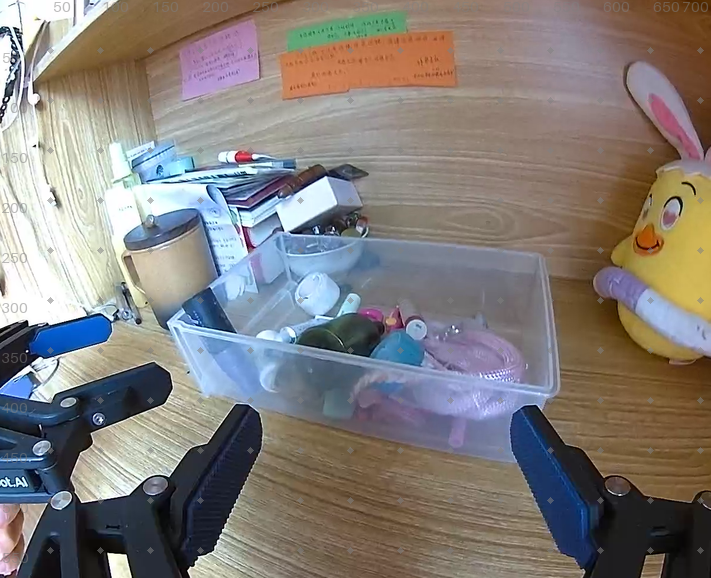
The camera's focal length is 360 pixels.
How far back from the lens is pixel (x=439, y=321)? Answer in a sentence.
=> It's about 332 mm away.
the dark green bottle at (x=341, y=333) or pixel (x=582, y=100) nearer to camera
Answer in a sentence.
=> The dark green bottle at (x=341, y=333) is nearer the lens.
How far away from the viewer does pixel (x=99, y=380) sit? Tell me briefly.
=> Around 114 mm.
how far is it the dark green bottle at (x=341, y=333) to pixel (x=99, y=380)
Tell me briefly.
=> ~145 mm
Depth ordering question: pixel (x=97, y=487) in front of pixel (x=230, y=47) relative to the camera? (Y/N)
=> Y
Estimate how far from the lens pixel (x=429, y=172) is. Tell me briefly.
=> Maybe 387 mm.
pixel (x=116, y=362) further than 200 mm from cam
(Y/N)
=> Y
